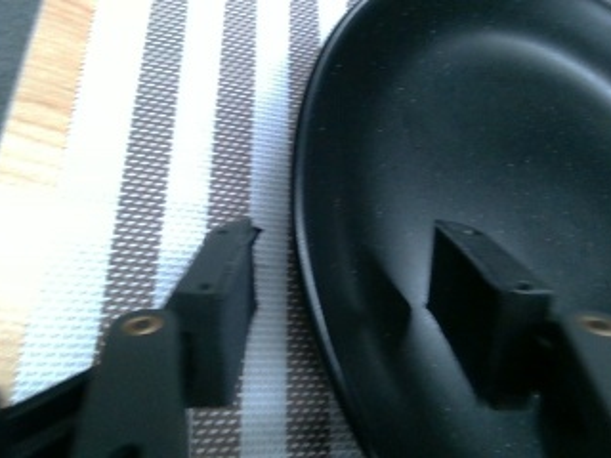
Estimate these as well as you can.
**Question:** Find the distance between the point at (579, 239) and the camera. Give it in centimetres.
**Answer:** 14.8 centimetres.

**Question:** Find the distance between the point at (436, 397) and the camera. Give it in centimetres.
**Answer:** 9.0 centimetres.

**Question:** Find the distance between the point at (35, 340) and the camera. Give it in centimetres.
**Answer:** 9.2 centimetres.

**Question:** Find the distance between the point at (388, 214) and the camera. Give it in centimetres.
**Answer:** 11.9 centimetres.

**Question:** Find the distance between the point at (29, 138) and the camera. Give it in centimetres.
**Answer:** 10.5 centimetres.

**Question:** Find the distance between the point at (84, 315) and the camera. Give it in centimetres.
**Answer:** 9.6 centimetres.

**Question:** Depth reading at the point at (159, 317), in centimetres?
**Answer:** 6.6 centimetres.

